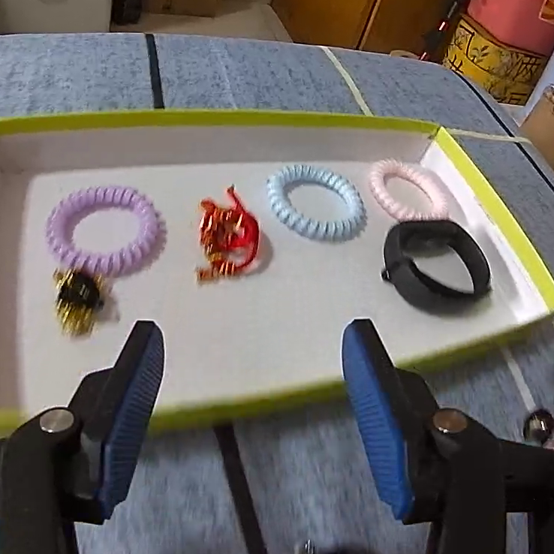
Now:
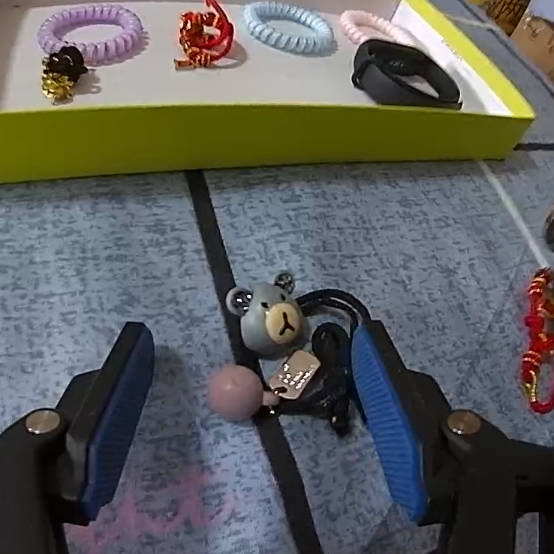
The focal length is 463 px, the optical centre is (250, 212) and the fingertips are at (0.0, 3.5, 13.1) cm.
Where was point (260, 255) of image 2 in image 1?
[286, 512]
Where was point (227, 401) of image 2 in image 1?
out of view
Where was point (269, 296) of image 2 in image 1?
out of view
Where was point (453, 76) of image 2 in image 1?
[483, 248]
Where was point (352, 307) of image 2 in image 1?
out of view
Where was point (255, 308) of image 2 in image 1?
out of view
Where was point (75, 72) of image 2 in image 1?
[92, 301]
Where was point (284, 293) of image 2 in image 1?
out of view
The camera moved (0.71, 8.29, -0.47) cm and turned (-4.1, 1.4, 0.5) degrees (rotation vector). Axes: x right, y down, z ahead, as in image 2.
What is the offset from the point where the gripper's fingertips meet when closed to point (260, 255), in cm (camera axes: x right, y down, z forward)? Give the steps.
Same point in image 1: (286, 512)
Lens distortion: too large to triangulate
Depth ~ 15.4 cm
Right of the camera = (x - centre x) * depth / focal length = (260 - 250) * 15.4 / 463 = 0.3 cm
Down from the camera = (y - centre y) * depth / focal length = (255 - 212) * 15.4 / 463 = 1.4 cm
From the fingertips = (right, down, depth) - fingertips = (0.3, 1.4, 15.4) - (0.0, 3.5, 13.1) = (0.3, -2.1, 2.3) cm
Between the fingers? no
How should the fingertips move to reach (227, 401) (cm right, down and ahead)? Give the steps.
Same point in image 1: out of view, so can't triangulate
Depth ~ 11.3 cm
Right of the camera ~ -0.6 cm
Down from the camera ~ 4.9 cm
From the fingertips = (right, down, depth) - fingertips = (-0.6, 4.9, 11.3) - (0.0, 3.5, 13.1) = (-0.6, 1.4, -1.8) cm
Between the fingers? yes
